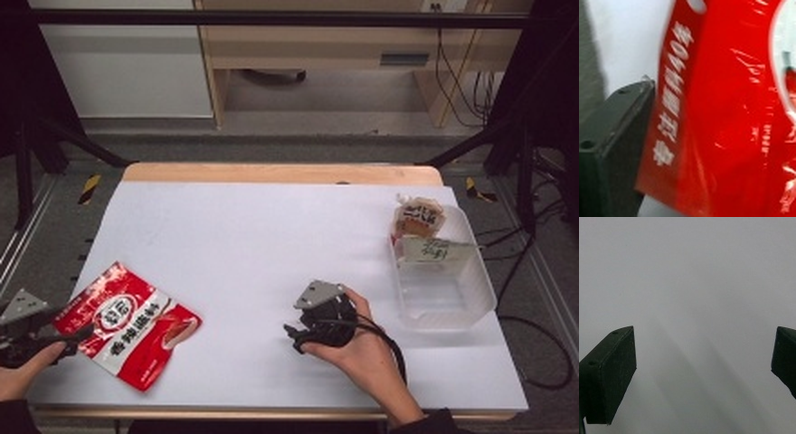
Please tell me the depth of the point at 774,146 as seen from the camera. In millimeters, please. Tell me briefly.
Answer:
It's 124 millimeters away.
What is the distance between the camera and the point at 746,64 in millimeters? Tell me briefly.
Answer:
It's about 136 millimeters away.
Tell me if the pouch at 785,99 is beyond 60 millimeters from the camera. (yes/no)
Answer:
Yes
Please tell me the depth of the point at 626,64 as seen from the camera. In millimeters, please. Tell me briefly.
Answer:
Its depth is about 161 millimeters.
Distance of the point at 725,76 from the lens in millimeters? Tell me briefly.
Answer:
Estimated at 132 millimeters.
